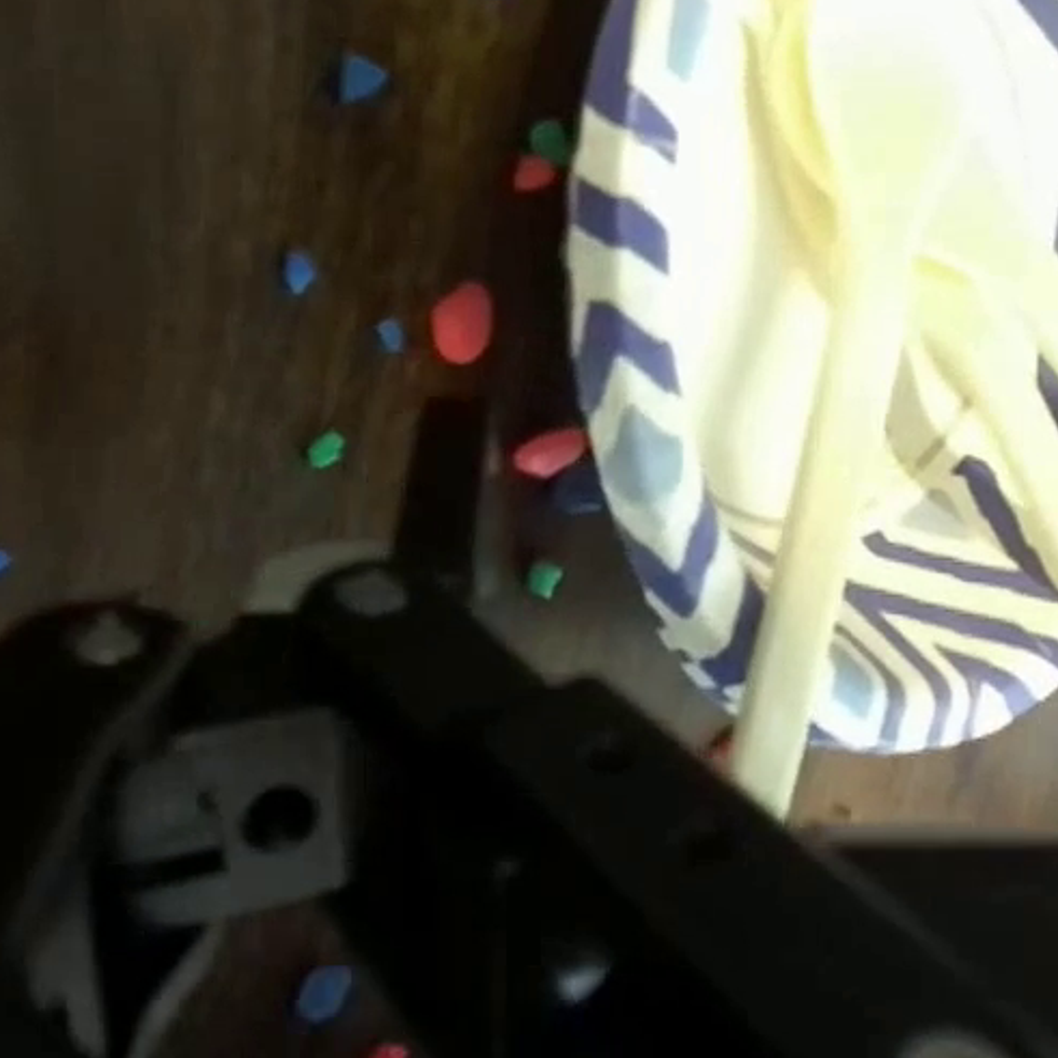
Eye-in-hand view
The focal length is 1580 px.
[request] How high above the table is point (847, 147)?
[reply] It's 22 millimeters up.
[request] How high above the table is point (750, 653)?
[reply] It's 45 millimeters up.
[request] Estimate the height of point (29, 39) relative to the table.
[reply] It's 0 millimeters up.
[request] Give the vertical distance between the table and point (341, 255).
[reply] It's 0 millimeters up.
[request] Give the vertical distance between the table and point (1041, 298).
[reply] Its height is 34 millimeters.
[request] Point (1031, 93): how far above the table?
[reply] It's 16 millimeters up.
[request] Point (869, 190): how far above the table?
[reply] It's 25 millimeters up.
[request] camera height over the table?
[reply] It's 176 millimeters up.
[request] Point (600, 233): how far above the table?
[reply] It's 40 millimeters up.
